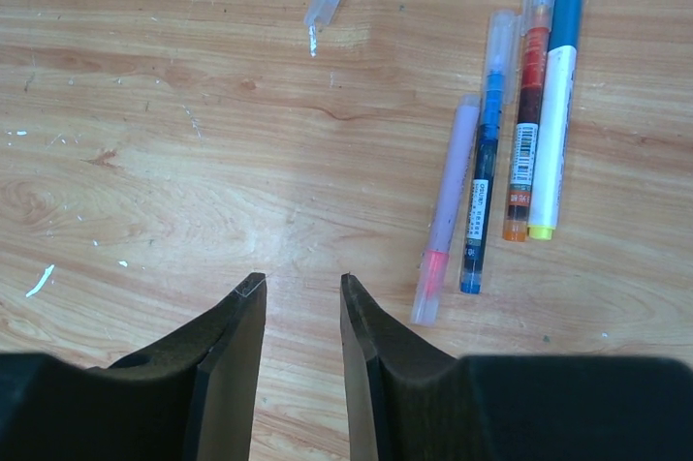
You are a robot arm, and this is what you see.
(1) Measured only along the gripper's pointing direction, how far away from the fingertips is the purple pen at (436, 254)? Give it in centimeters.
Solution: ~4.6 centimeters.
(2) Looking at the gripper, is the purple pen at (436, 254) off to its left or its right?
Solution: Right.
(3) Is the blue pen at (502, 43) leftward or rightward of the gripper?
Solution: Right.
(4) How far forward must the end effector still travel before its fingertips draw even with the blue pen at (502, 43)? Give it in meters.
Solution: ~0.124 meters.
